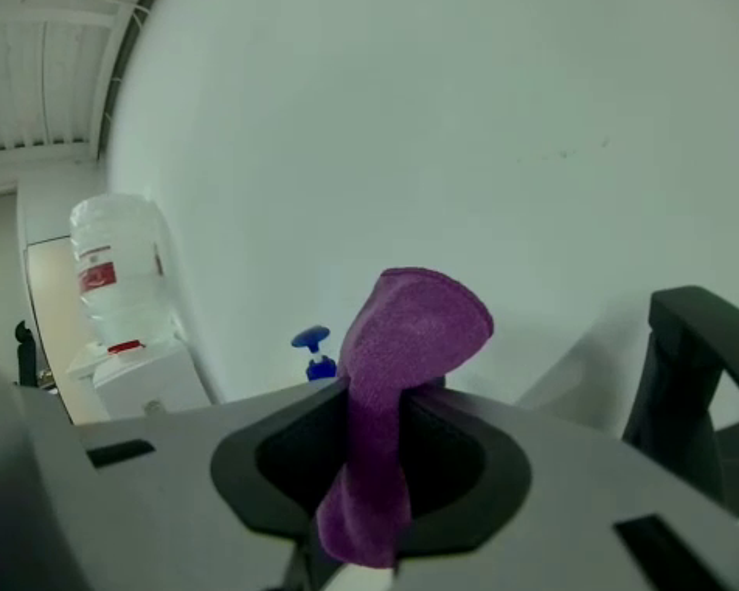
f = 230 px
What is the direct line distance between the blue pump located at (315, 349) and the cloth located at (399, 366)? 14.2 centimeters
The blue pump located at (315, 349) further away than the cloth located at (399, 366)? yes
Kindly provide the distance between the spot at pixel (174, 149) and the spot at pixel (311, 163). 46.9 centimeters
From the spot at pixel (303, 146), how far is the spot at pixel (510, 115)? 20.5 centimeters
